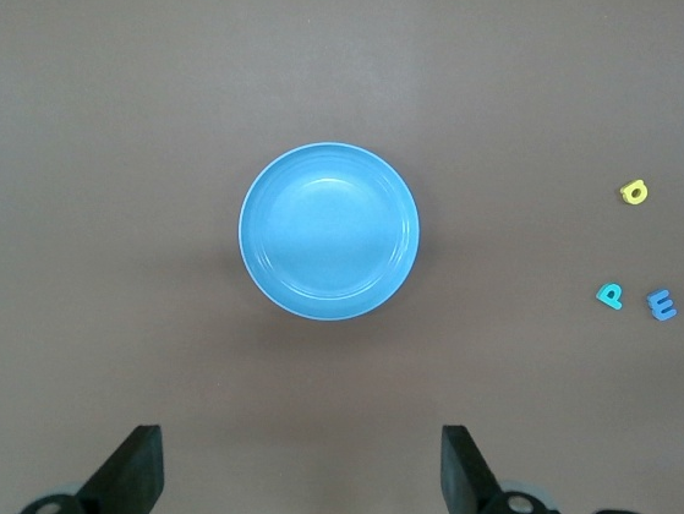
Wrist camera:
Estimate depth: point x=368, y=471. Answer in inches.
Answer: 24.0
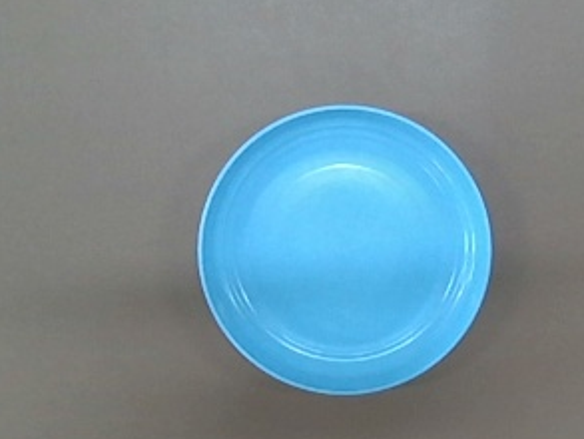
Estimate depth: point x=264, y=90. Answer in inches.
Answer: 21.0
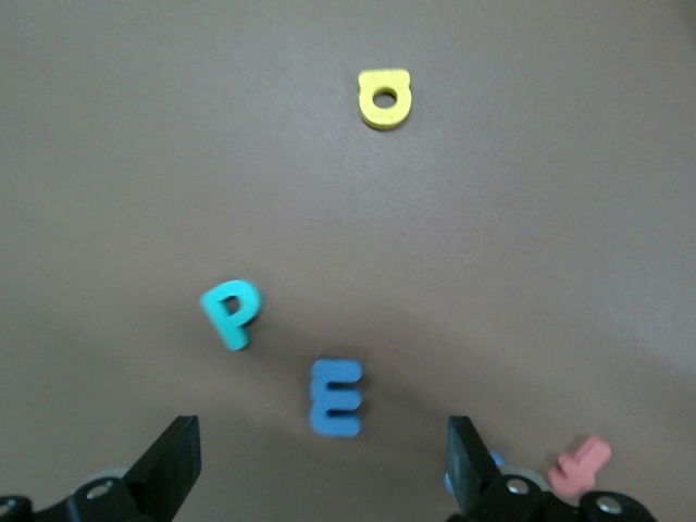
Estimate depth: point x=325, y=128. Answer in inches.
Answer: 8.0
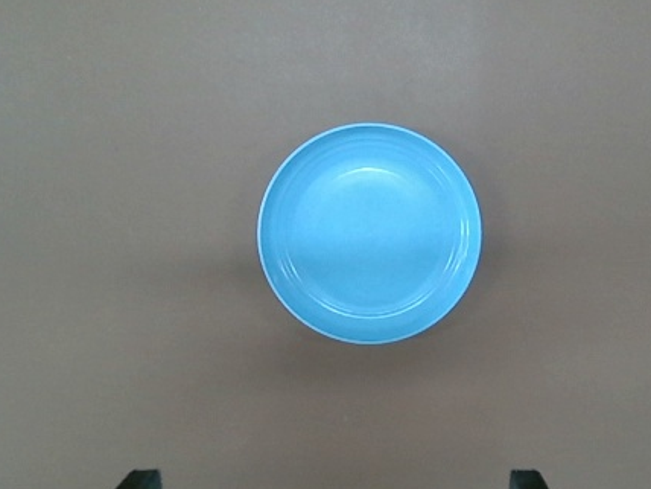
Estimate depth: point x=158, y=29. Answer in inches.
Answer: 20.6
